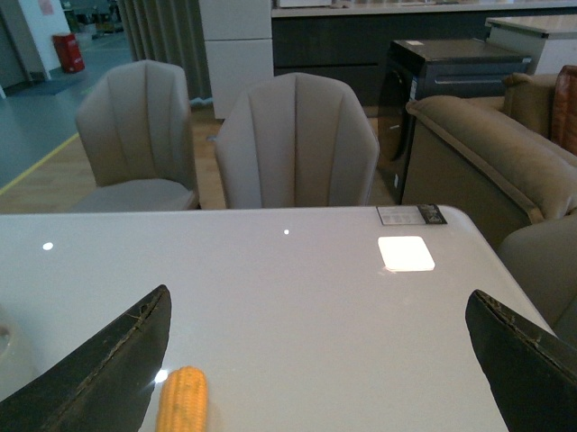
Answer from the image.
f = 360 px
the corn seen at (183,395) observed depth = 36 cm
L/R of the corn seen at (183,395) w.r.t. gripper = left
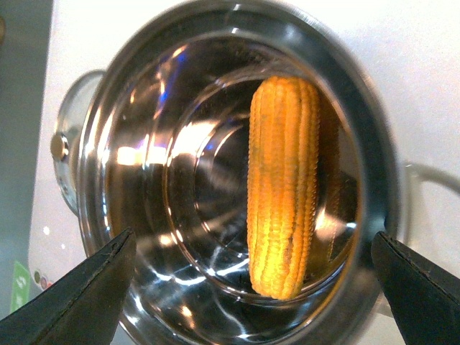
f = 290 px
the corn seen at (284,104) observed depth = 19 cm
L/R of the corn seen at (284,104) w.r.t. gripper = right
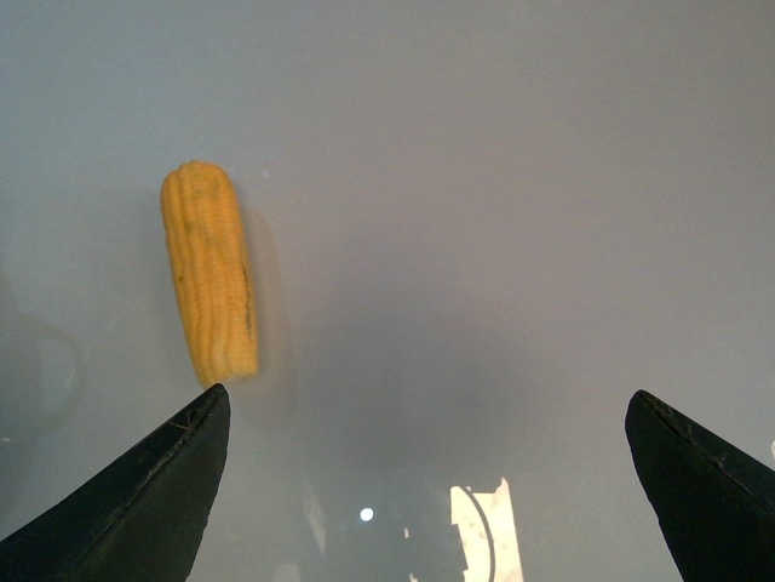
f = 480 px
the corn seen at (200,209) observed depth = 29 cm
L/R of the corn seen at (200,209) w.r.t. gripper = left
